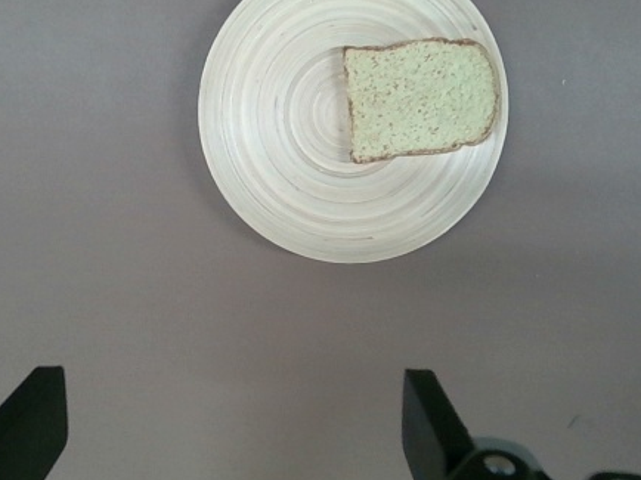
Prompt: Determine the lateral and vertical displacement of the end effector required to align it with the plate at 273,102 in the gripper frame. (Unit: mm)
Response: 13 mm to the right / 110 mm up

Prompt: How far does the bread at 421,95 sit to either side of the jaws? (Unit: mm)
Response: 156 mm to the right

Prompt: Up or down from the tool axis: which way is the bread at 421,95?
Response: up

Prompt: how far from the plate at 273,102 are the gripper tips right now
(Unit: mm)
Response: about 444 mm

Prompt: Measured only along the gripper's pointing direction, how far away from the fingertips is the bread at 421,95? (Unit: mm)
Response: about 401 mm

